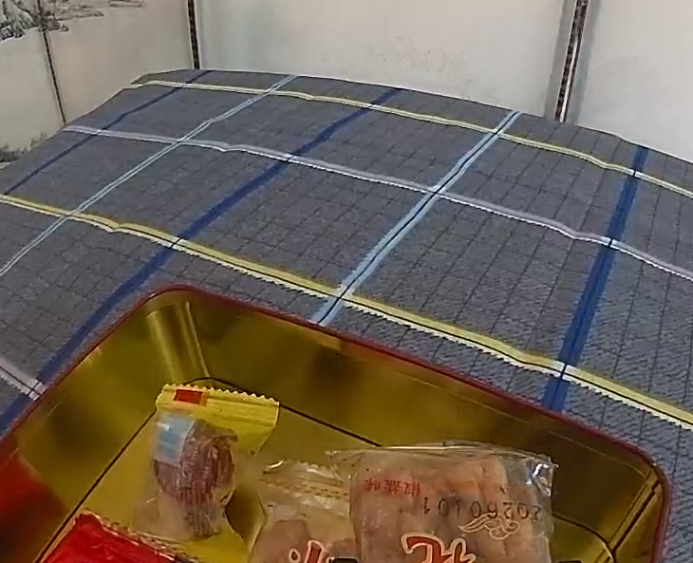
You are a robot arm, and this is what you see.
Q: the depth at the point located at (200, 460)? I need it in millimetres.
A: ~165 millimetres
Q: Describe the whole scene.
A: An open, gold-coloured container with a red rim holds several individually wrapped snacks. Behind it is a surface covered in dark grey checked fabric with blue, yellow and white stripes. Pale panels stand in the background.
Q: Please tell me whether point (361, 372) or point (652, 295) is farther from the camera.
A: Point (652, 295)
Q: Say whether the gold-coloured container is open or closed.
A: The gold-coloured container is open.
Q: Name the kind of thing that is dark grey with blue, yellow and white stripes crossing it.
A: A checked cloth
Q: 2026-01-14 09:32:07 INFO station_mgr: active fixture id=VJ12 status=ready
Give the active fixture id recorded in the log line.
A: VJ12
